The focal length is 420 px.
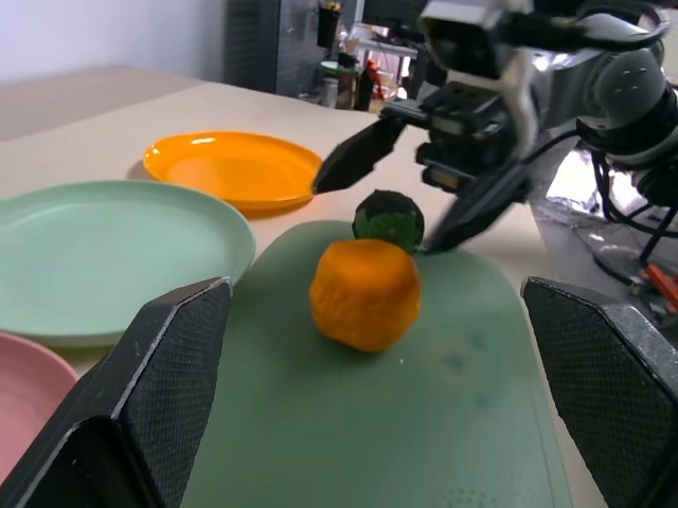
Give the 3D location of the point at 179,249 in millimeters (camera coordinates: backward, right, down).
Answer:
(-317, -122, -5)

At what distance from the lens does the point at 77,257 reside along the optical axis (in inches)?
11.39

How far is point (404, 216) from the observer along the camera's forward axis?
0.319 meters

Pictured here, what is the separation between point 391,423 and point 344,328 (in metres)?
0.056

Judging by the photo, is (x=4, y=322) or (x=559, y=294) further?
(x=4, y=322)

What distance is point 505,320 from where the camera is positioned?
0.308 m

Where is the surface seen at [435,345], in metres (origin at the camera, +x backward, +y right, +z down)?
(-0.274, 0.063, 0.059)

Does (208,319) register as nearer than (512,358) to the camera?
Yes

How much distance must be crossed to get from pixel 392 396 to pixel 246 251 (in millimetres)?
149

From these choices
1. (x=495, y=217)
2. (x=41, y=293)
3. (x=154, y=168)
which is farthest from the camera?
(x=154, y=168)

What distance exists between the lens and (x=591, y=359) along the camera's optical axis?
75 mm

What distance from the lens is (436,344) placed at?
27.4 cm

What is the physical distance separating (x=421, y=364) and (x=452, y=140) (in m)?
0.137

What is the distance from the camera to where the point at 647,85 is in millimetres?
278

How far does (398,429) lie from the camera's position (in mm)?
215

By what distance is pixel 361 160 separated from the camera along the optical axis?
256mm

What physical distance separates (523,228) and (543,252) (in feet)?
0.167

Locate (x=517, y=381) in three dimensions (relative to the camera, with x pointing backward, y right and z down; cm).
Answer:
(-25.8, 11.0, 7.9)

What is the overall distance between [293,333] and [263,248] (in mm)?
104

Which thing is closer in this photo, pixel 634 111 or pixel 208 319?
pixel 208 319

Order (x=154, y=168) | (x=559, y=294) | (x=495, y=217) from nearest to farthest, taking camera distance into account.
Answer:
(x=559, y=294)
(x=495, y=217)
(x=154, y=168)

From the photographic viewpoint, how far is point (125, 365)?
63 mm

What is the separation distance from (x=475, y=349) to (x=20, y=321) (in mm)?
272
